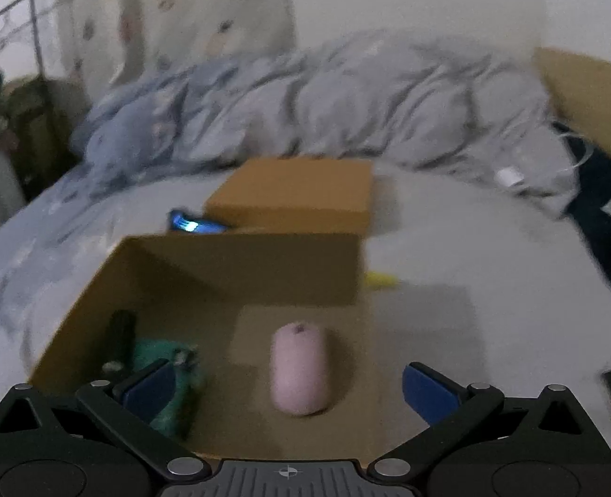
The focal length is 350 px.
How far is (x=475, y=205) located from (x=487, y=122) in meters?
0.36

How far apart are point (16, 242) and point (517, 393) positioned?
1.05 meters

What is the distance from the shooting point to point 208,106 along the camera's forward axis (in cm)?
94.2

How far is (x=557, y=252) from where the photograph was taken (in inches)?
20.55

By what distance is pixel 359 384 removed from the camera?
341 millimetres

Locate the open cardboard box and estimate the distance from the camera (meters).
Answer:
(247, 251), 0.398 meters

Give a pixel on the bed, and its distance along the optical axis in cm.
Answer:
[505, 303], 42.7 cm

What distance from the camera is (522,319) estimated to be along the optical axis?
0.40 meters

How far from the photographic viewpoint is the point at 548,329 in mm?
377

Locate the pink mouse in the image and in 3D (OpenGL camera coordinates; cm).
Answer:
(299, 368), at (-0.5, -11.6, -32.9)

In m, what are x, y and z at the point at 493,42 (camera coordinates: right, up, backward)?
(0.743, 0.831, -1.079)

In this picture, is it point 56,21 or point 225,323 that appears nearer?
point 225,323

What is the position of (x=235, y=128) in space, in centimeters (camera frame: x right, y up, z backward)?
(-17.1, 30.4, -84.1)

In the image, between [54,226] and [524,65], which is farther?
[524,65]

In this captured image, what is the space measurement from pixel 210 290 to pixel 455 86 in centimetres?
85.3

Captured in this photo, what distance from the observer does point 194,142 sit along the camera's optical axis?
88.4cm

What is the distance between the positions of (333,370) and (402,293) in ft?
0.53

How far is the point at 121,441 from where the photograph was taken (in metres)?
0.06

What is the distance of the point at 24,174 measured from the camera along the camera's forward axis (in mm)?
1188

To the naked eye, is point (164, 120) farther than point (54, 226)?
Yes
